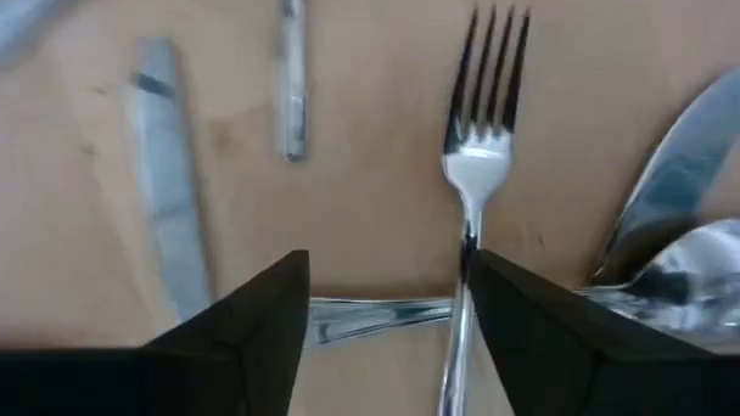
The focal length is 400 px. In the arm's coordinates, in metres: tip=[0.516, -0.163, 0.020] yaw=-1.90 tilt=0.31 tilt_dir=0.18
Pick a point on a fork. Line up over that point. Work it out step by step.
Fork: pixel (480, 161)
Going straight down, the gripper lands at: (394, 252)
Gap right in the picture: about 0.026 m
Gap up in the picture: about 0.030 m
Picture right, in the arm's axes = (cos(yaw), sin(yaw)) = (cos(-1.90), sin(-1.90)) = (-0.323, -0.946)
Picture up, in the arm's axes = (-sin(yaw), cos(yaw)) = (0.946, -0.323)
Move = gap right * picture right + gap up * picture up = 0.026 * (-0.323, -0.946) + 0.030 * (0.946, -0.323) = (0.020, -0.034) m
Target = tip + move = (0.516, -0.163) + (0.020, -0.034) = (0.536, -0.197) m
Length of the move = sqrt(0.020^2 + (-0.034)^2) = 0.039 m
Lined up already (within 0.02 m)? 0.039 >= 0.02, so no
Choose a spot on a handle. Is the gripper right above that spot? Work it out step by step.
Handle: pixel (369, 315)
Going straight down, the gripper lands at: (394, 252)
Gap right in the picture: about -0.007 m
Gap up in the picture: about -0.022 m
Picture right, in the arm's axes = (cos(yaw), sin(yaw)) = (cos(-1.90), sin(-1.90)) = (-0.323, -0.946)
Picture up, in the arm's axes = (-sin(yaw), cos(yaw)) = (0.946, -0.323)
Move = gap right * picture right + gap up * picture up = -0.007 * (-0.323, -0.946) + (-0.022) * (0.946, -0.323) = (-0.019, 0.014) m
Target = tip + move = (0.516, -0.163) + (-0.019, 0.014) = (0.497, -0.149) m
Length of the move = sqrt((-0.019)^2 + 0.014^2) = 0.024 m
Lined up (within 0.02 m)? 0.024 >= 0.02, so no
